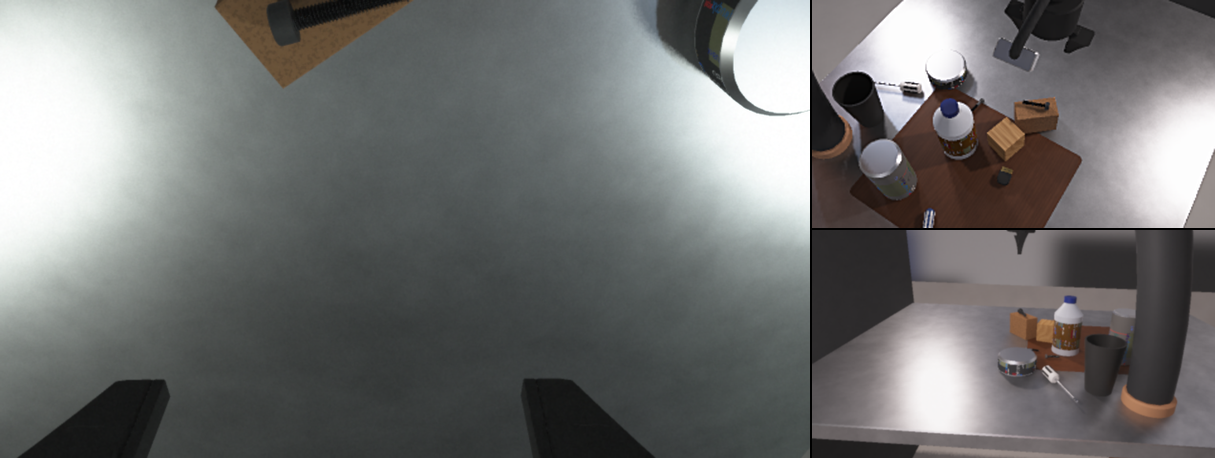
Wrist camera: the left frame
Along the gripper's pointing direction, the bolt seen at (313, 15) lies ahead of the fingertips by 6 inches.
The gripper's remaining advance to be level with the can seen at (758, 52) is 8 inches.
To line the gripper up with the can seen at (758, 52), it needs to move 7 inches to the right.
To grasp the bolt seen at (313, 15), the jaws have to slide left.
